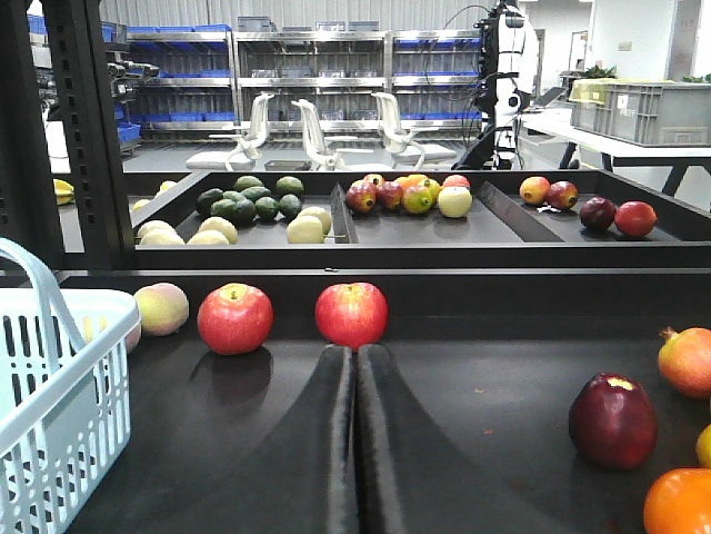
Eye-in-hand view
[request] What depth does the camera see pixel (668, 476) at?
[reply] approx. 43 centimeters
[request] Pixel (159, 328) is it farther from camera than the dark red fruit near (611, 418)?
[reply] yes
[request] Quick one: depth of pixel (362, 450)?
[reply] approx. 10 centimeters
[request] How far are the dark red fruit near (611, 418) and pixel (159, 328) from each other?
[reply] approx. 57 centimeters
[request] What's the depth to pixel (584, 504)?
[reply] approx. 48 centimeters
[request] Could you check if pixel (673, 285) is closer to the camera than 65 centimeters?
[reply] no
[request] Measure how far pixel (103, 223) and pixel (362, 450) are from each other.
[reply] approx. 84 centimeters
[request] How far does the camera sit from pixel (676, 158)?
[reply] approx. 202 centimeters
